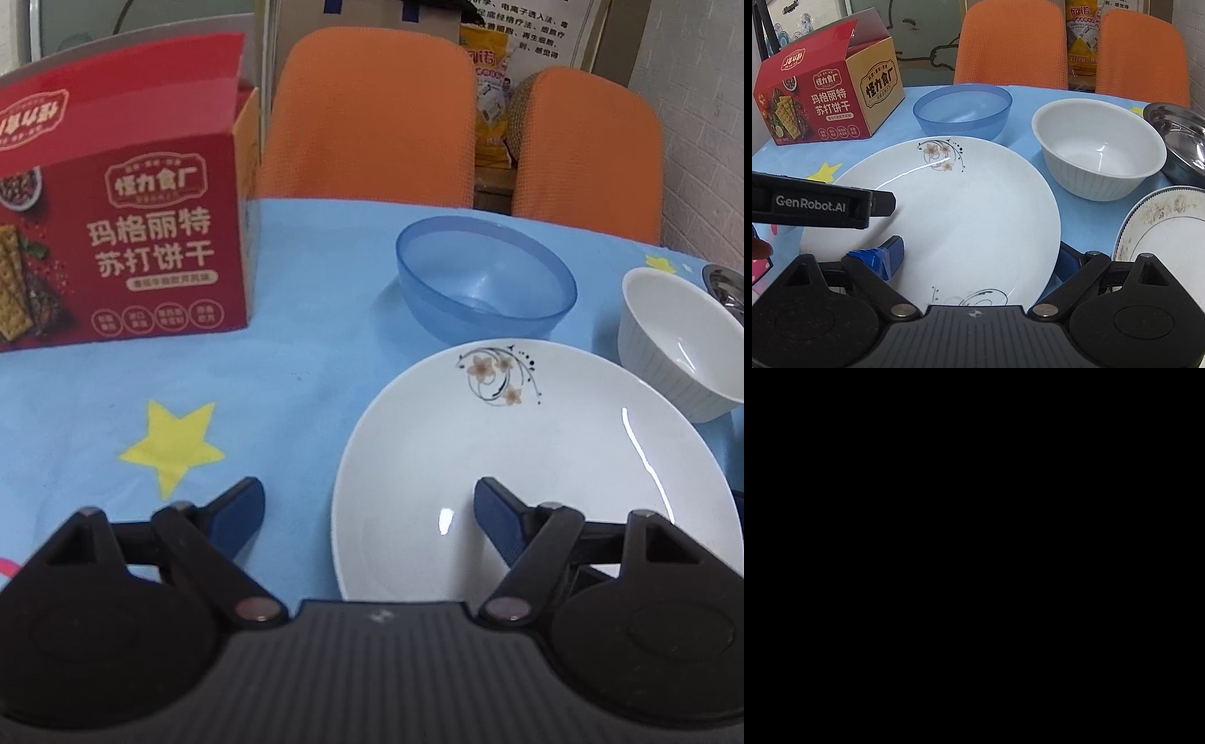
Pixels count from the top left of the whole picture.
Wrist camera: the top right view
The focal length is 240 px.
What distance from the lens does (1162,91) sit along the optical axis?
0.592 meters

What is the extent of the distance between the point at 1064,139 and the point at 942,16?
4.146 ft

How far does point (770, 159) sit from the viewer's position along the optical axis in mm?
289

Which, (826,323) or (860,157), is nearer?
(826,323)

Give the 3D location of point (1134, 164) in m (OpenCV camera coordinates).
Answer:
(0.140, -0.018, 0.186)

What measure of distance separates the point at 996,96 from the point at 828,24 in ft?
0.893

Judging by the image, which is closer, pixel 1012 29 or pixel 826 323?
pixel 826 323

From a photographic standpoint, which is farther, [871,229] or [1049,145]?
[1049,145]

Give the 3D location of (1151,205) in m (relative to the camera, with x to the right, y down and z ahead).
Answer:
(0.122, 0.016, 0.140)

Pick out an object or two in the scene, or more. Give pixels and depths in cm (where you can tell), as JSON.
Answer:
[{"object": "red cracker box", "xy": [827, 106], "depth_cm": 25.4}, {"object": "smaller blue-rimmed plate", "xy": [1177, 239], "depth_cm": 13.4}, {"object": "blue plastic bowl", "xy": [964, 109], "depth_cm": 28.6}, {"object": "white ribbed bowl", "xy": [1100, 149], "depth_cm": 21.8}, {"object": "steel bowl", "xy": [1197, 142]}]

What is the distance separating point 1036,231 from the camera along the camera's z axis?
132 millimetres

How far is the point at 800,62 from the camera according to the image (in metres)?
0.224

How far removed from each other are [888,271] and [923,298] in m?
0.027

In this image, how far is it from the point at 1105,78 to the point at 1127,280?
2.473 ft

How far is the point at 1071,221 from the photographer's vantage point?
17.1cm

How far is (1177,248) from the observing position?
0.429 feet

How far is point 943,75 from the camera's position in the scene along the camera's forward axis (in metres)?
1.347

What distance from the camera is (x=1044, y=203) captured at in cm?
13.4
